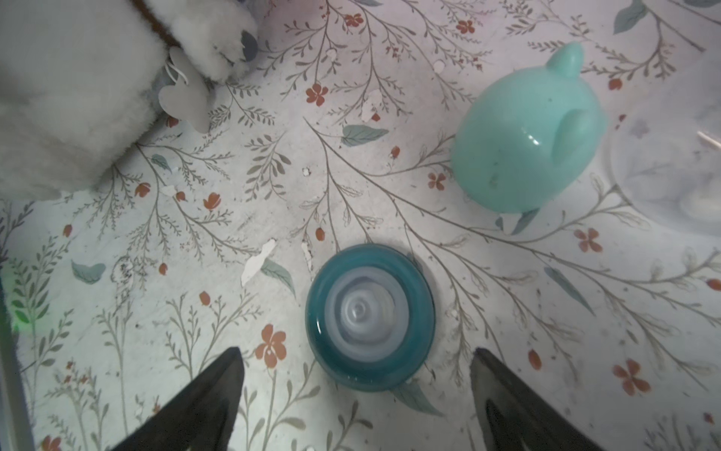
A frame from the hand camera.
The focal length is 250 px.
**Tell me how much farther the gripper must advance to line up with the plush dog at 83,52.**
Approx. 100 mm.

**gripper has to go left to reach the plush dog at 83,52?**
Yes.

